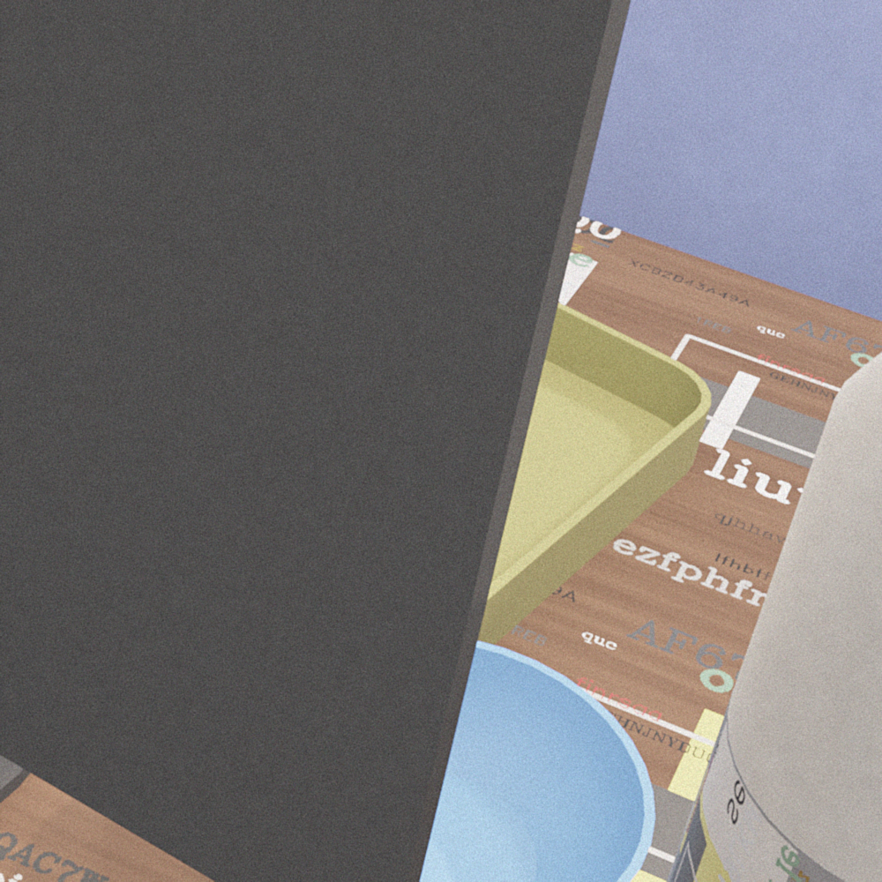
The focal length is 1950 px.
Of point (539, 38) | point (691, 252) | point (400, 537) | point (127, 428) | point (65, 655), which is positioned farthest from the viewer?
point (691, 252)

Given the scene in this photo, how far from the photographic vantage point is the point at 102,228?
36.6 centimetres

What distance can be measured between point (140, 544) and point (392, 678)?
0.06 metres

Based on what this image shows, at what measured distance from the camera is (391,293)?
13.32 inches

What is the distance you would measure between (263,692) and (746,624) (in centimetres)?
32.5

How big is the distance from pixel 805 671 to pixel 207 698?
0.409 ft

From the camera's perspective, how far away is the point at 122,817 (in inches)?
17.49

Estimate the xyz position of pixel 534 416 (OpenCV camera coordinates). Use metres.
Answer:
(0.037, -0.010, 0.771)

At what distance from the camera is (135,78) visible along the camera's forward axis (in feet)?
1.13

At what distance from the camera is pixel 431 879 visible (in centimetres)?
56.6

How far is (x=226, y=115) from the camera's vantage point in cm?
33.9

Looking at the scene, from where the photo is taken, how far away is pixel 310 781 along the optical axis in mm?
406

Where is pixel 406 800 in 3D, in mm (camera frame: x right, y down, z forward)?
(-7, 72, 394)

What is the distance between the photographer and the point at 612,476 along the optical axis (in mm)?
747

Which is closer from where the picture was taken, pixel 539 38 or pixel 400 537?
pixel 539 38

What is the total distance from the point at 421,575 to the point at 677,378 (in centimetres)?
42.2

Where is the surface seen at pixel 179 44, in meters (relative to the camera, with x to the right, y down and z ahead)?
(-0.045, -0.068, 0.337)

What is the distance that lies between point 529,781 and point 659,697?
0.07 m

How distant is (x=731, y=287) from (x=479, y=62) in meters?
0.59

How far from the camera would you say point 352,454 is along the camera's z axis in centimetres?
35.9

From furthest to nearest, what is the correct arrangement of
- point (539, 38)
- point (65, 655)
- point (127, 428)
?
1. point (65, 655)
2. point (127, 428)
3. point (539, 38)

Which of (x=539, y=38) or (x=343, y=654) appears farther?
(x=343, y=654)
